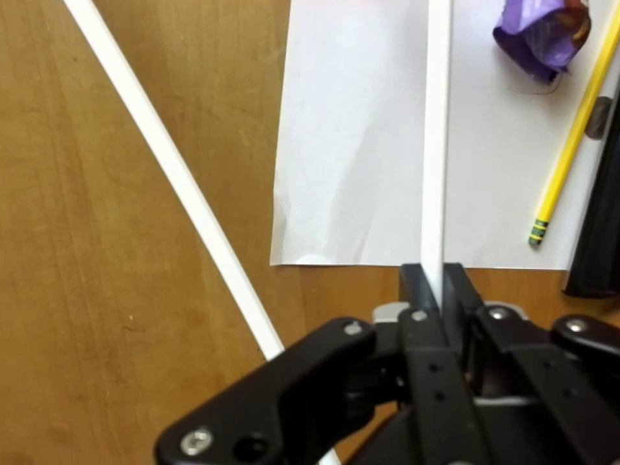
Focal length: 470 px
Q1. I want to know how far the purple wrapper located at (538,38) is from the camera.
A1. 0.213 meters

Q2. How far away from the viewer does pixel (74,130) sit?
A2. 0.209 meters

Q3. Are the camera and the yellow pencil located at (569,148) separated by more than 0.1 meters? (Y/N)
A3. Y

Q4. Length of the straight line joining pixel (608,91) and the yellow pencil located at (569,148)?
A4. 0.038 meters

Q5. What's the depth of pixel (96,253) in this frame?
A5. 0.226 meters

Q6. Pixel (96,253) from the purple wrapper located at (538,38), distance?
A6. 0.227 meters

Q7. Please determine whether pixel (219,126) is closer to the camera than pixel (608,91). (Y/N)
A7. Y

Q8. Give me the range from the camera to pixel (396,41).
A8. 0.226 meters

